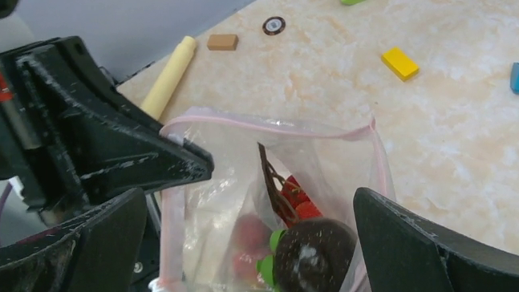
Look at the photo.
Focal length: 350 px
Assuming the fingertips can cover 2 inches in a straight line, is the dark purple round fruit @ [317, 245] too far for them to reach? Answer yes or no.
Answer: Yes
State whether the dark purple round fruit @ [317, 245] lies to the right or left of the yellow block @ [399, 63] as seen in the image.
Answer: Left
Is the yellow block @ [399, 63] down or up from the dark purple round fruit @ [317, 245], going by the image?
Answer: Up
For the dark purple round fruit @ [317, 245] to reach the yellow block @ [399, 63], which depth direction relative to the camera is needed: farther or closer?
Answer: Farther
